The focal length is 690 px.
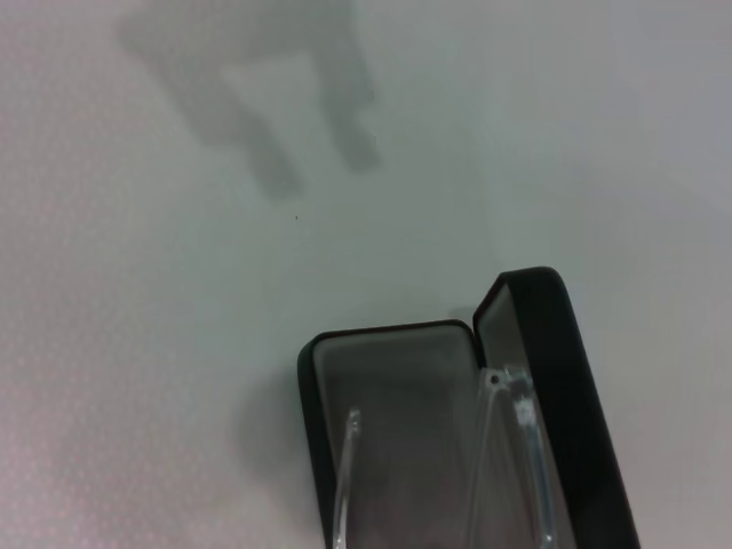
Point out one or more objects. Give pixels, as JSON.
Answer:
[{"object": "clear glasses", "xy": [504, 459]}]

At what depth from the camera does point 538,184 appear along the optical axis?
0.305 m

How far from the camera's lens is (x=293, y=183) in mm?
255

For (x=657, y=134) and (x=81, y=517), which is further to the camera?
(x=657, y=134)

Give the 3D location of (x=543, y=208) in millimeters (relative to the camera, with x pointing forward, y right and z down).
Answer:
(302, 74, -30)

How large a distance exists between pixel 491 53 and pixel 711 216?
5.48 inches

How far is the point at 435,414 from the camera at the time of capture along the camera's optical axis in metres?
0.229

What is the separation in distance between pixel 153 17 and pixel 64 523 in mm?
172

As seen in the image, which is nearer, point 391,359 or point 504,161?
point 391,359

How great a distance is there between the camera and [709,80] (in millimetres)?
384

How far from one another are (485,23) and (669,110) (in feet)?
0.369

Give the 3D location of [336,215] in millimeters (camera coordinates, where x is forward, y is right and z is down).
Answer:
(258, -14, -23)

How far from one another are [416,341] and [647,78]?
0.703ft

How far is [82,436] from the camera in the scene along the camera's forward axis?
0.673ft

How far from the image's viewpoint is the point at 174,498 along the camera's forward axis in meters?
0.209

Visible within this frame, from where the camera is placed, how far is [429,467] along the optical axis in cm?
22.4

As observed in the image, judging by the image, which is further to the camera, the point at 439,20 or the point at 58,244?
the point at 439,20

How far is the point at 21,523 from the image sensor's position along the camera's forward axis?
0.194 meters
